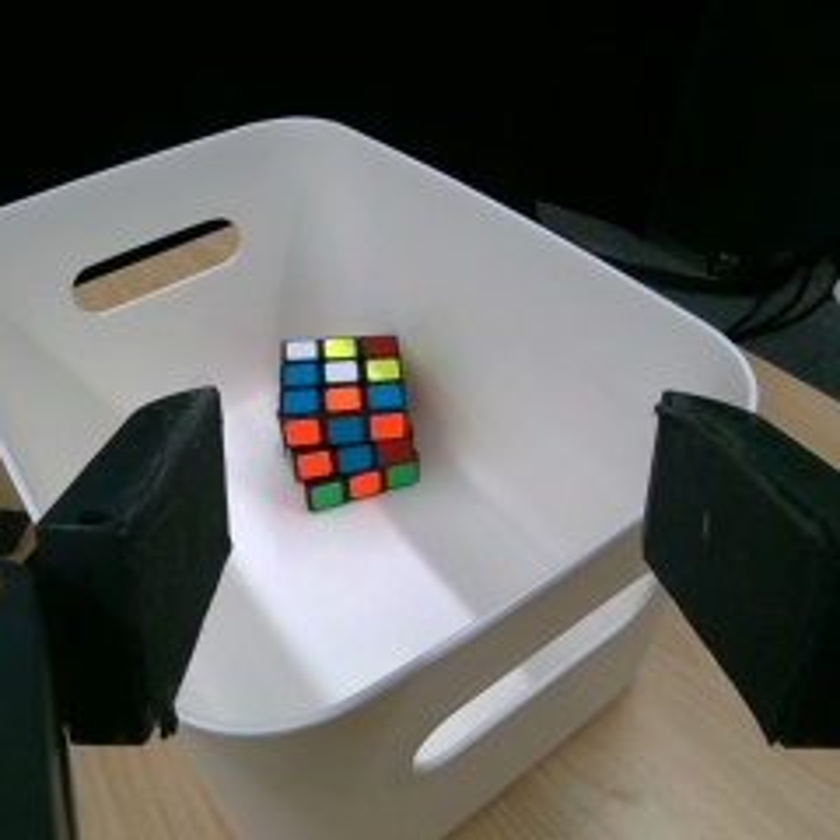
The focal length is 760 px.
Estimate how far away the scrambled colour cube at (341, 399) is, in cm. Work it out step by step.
Real size ≈ 7.8 cm
Opposite edges: (331, 337), (358, 499)
Size in pixels = sqrt((358 - 331)^2 + (499 - 337)^2) = 164 px
Depth = focal length * real size / size in pixels = 760 * 7.8 / 164 = 36.1 cm
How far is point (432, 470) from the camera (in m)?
0.375
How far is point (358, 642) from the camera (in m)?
0.316
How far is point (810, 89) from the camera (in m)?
1.129
